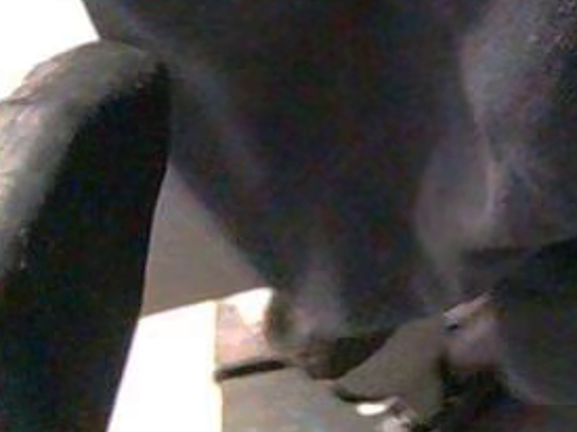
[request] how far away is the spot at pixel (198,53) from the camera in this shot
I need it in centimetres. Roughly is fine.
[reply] Its depth is about 10 centimetres.
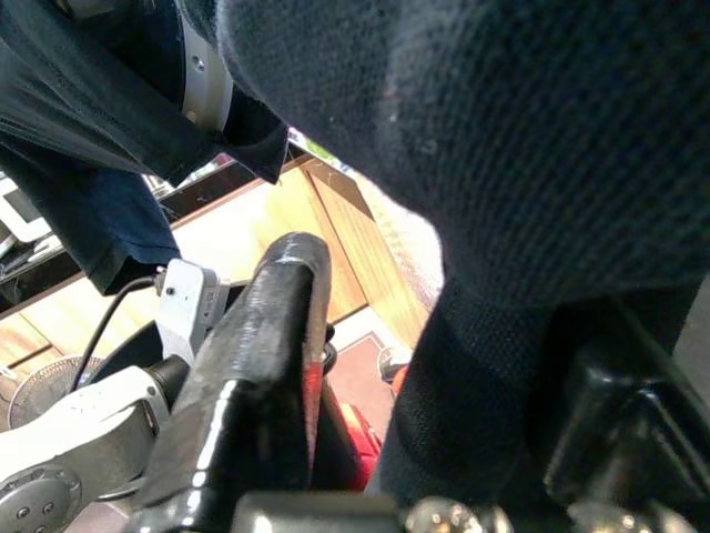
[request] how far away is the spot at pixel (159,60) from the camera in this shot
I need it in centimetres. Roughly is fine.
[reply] Its depth is about 34 centimetres.
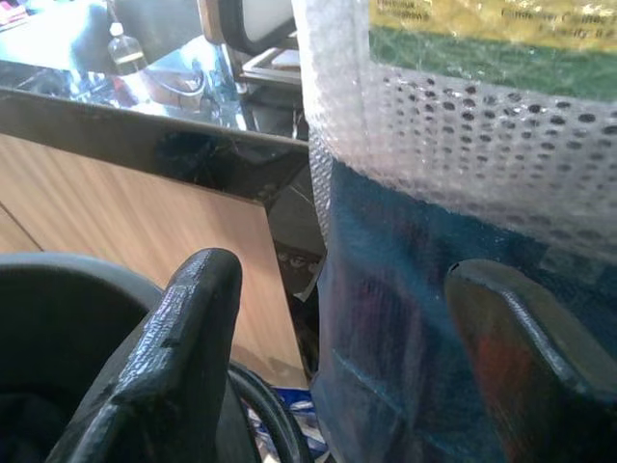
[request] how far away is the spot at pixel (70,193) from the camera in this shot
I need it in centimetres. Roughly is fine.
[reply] Its depth is about 75 centimetres.
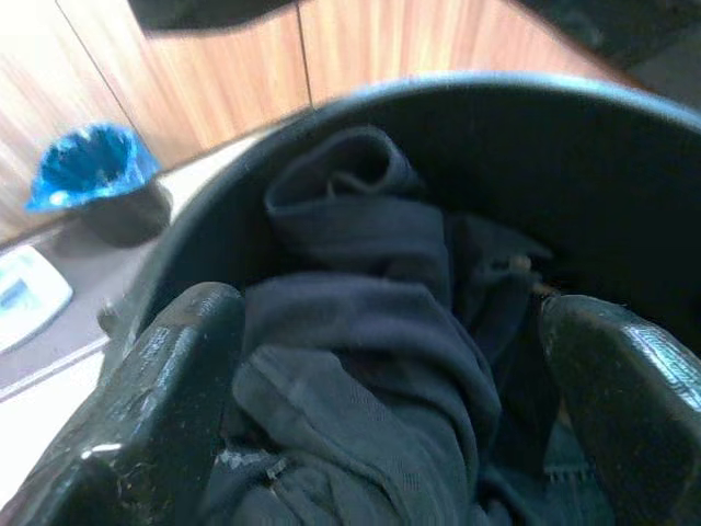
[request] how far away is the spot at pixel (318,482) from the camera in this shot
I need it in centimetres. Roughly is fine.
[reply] Its depth is about 13 centimetres.
